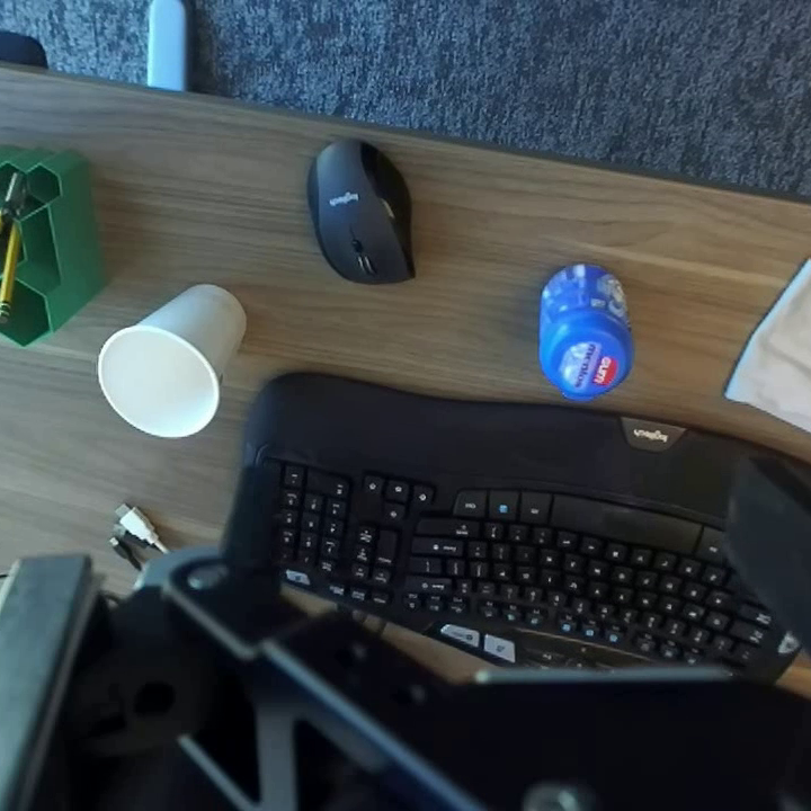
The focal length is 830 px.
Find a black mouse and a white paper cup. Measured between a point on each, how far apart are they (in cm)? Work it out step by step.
Black mouse: pixel (358, 198), depth ≈ 54.5 cm
White paper cup: pixel (163, 358), depth ≈ 61.5 cm
Offset in the image plane ≈ 17.7 cm
Depth offset = 61.5 − 54.5 = 7.0 cm
Distance = √(offset in the image plane² + depth offset²) = √(17.7² + 7.0²) = 19.0 cm
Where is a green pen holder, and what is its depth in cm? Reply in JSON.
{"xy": [59, 268], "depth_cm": 59.5}
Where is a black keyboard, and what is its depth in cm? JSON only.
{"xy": [509, 525], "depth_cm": 63.2}
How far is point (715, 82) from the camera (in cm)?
115.2
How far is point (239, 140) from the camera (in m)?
0.580
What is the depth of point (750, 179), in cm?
120.7
